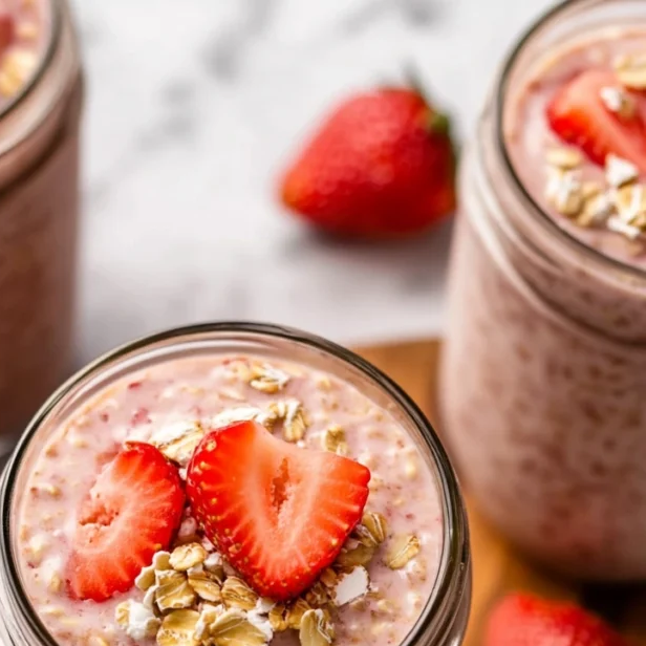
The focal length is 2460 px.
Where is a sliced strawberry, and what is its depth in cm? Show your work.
Location: (275, 504)
Opposite edges: (195, 451), (339, 550)
Size in pixels = √((339 − 195)² + (550 − 451)²) = 175 px
Actual size ≈ 2.9 cm
Depth = focal length × actual size / size in pixels = 2460 × 2.9 / 175 = 40.8 cm
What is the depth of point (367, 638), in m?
0.401
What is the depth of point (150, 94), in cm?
59.8
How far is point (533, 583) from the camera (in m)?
0.521
